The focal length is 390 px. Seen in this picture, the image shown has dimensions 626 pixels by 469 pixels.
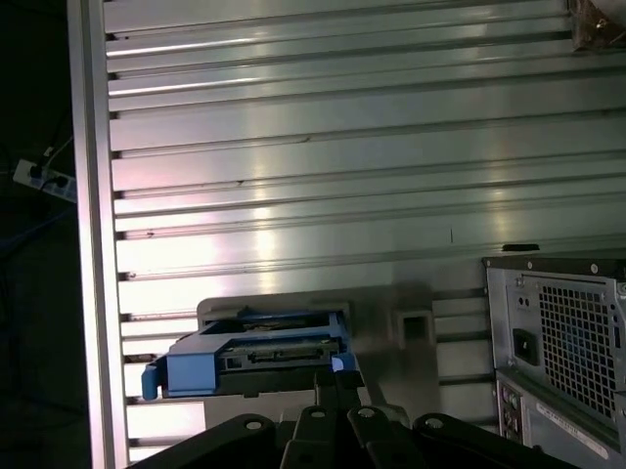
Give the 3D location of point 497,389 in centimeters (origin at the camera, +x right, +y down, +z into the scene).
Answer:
(17.0, 13.7, 35.0)

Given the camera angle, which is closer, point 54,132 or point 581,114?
point 581,114

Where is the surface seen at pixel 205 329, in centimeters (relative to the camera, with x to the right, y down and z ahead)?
(-7.7, 6.7, 28.4)

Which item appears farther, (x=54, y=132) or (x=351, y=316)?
(x=54, y=132)

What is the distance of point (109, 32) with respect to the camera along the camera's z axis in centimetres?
38.7

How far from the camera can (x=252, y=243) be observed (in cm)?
37.4

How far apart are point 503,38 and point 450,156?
127mm

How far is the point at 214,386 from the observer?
0.686 feet

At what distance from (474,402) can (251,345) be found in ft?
0.788

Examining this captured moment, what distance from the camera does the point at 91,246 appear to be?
1.238 feet

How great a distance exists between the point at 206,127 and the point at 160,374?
250 millimetres

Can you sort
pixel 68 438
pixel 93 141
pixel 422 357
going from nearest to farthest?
1. pixel 422 357
2. pixel 93 141
3. pixel 68 438

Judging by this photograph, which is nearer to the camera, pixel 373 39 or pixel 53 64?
pixel 373 39

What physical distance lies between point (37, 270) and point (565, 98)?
1.432m

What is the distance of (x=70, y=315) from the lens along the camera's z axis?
4.030ft

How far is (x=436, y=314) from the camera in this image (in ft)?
1.194

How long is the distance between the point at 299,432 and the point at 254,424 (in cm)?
1.6

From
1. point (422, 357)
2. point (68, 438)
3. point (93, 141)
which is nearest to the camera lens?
point (422, 357)

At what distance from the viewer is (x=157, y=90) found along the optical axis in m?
0.384

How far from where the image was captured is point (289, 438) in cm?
11.1

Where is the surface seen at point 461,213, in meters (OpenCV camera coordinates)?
(0.142, -0.024, 0.366)

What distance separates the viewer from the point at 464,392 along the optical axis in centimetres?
36.0

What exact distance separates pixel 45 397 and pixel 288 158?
1322 millimetres
